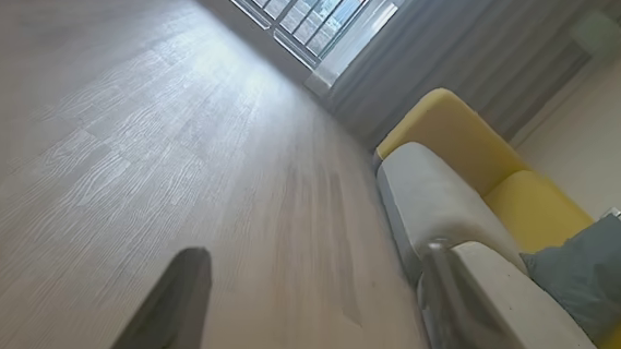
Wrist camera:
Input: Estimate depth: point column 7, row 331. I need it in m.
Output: 0.74 m
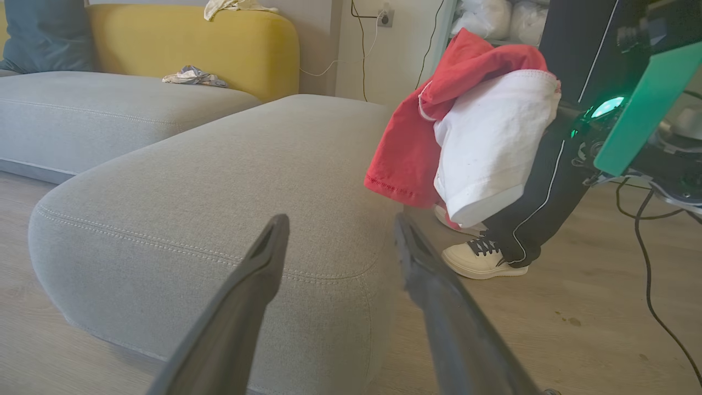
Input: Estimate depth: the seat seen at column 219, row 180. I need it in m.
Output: 0.41 m
